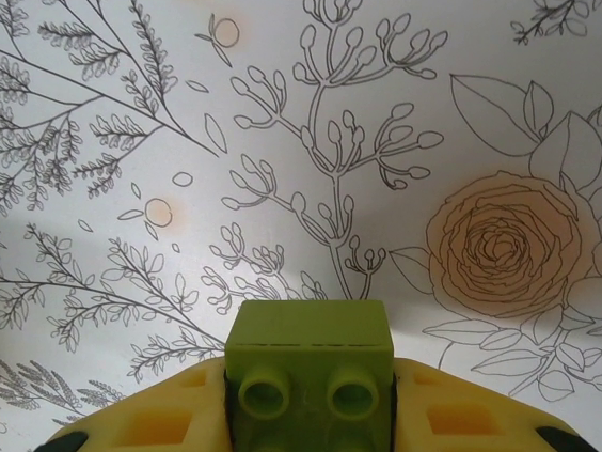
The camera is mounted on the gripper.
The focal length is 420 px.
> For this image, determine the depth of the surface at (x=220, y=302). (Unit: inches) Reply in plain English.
The estimated depth of the surface at (x=220, y=302) from the camera is 5 inches.
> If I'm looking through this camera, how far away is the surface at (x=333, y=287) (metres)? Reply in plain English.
Measured from the camera, the surface at (x=333, y=287) is 0.12 metres away.
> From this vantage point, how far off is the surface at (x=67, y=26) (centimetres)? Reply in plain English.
The depth of the surface at (x=67, y=26) is 12 centimetres.
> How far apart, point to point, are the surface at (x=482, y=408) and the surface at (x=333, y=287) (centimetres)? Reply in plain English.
A string stretched from the surface at (x=482, y=408) to the surface at (x=333, y=287) would measure 5 centimetres.
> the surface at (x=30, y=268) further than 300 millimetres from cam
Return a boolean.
false
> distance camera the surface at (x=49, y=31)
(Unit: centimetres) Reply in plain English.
The range from the camera to the surface at (x=49, y=31) is 12 centimetres.
